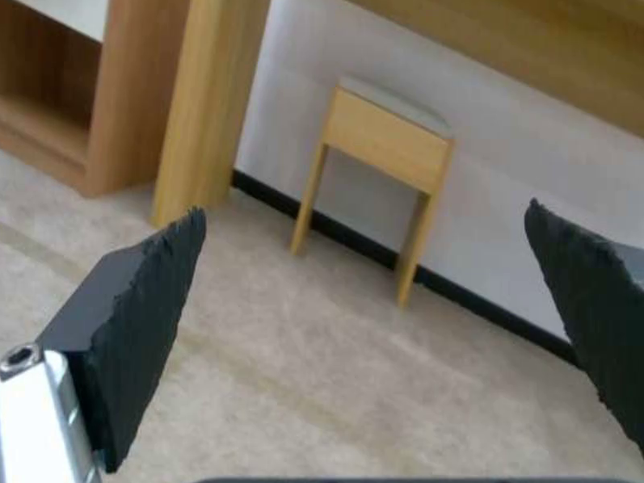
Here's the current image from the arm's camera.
Q: In this image, is point 347,300 over 0.6 metres away from the camera?
A: yes
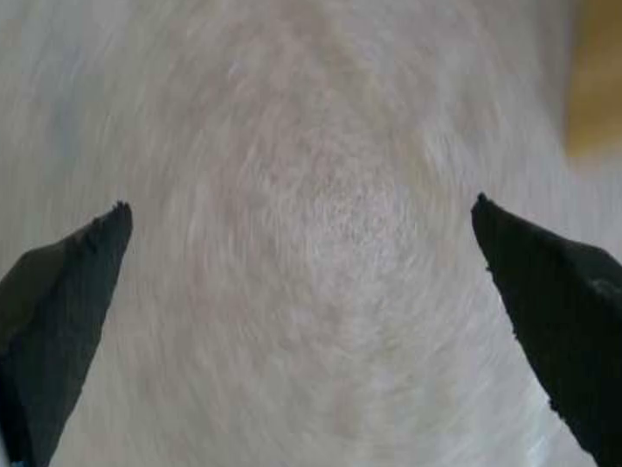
Q: In this image, is point 455,136 over 0.3 metres away from the camera?
A: yes
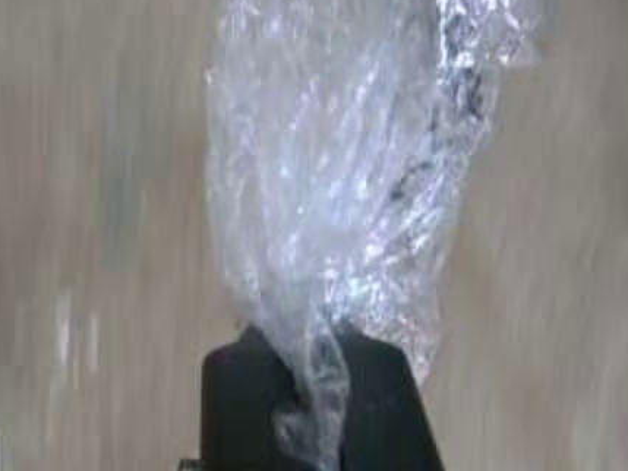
Q: In this image, is point 65,198 over 0.2 metres away from the camera?
A: yes
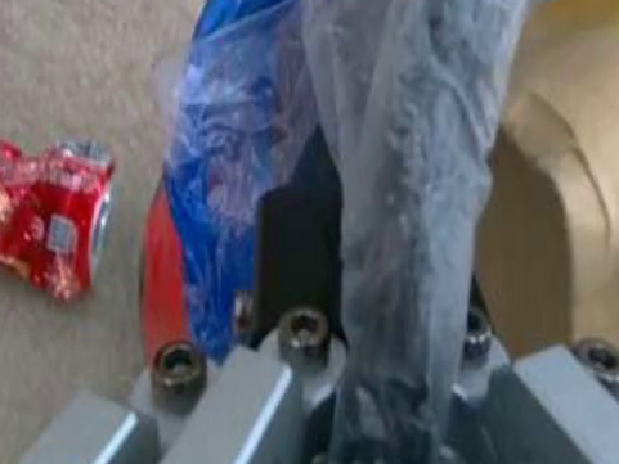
Q: In this image, is point 70,45 over 1 metre away from the camera?
A: no
